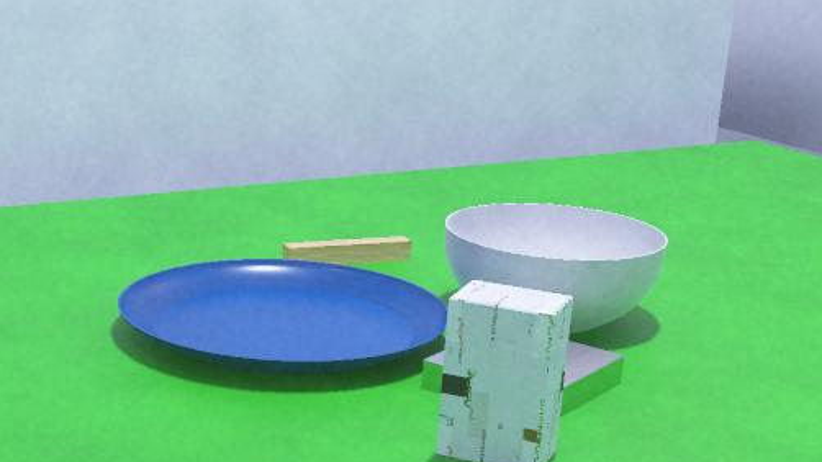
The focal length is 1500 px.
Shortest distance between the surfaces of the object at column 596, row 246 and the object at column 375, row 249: 2.9 inches
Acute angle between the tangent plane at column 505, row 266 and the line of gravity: 4 deg
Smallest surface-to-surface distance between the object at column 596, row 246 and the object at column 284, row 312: 0.6 inches
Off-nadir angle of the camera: 75 deg
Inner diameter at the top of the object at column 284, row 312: 7.2 inches
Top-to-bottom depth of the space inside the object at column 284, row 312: 0.5 inches
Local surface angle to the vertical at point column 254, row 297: 90 deg
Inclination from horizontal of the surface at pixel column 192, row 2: 90 deg
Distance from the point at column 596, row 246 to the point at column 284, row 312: 8.2 inches
